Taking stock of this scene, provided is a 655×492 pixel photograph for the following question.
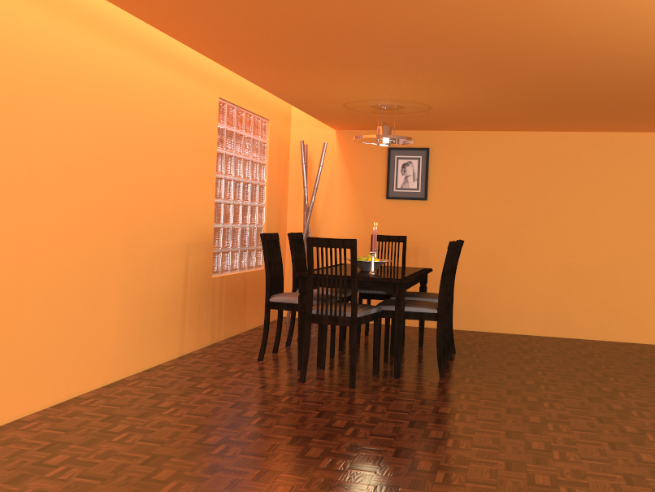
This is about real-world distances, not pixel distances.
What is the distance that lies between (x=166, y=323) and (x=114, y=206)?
0.93 meters

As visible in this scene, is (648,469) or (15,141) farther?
(15,141)

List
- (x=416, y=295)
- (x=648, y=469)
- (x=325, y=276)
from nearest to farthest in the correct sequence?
(x=648, y=469)
(x=325, y=276)
(x=416, y=295)

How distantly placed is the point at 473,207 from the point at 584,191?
912 millimetres

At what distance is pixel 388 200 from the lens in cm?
636

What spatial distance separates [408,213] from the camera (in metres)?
6.32

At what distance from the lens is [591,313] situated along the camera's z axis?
5.97m

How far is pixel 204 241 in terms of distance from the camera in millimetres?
4832

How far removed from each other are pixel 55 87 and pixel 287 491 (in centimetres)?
202

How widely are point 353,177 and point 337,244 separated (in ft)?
8.71

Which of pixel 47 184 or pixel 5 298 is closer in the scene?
pixel 5 298

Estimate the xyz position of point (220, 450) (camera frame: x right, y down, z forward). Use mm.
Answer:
(-407, 779, 2756)

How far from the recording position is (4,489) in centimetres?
229

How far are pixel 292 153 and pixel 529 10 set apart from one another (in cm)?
401

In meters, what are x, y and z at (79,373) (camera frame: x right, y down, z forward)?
(-1.20, 0.61, 3.49)

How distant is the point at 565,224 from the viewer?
19.7 ft

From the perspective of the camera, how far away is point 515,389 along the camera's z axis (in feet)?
13.1

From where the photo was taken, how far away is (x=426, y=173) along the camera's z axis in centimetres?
625

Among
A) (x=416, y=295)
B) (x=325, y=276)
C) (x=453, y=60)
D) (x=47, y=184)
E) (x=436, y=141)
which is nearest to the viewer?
(x=47, y=184)

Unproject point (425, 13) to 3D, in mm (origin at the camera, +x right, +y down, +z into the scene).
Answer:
(382, -907, 2797)

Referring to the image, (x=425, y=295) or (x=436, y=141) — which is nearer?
(x=425, y=295)

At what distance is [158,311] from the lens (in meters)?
4.24

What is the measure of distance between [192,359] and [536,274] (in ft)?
10.1
